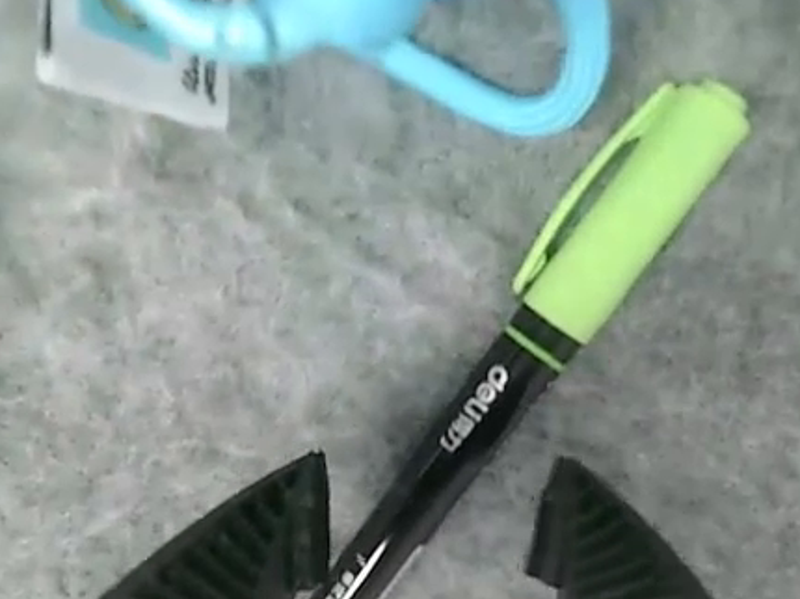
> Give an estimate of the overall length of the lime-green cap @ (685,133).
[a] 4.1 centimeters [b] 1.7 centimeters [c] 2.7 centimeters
a
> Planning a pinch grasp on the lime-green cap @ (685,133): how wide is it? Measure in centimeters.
1.5 centimeters
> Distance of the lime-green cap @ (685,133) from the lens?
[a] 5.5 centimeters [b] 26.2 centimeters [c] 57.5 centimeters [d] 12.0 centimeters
d
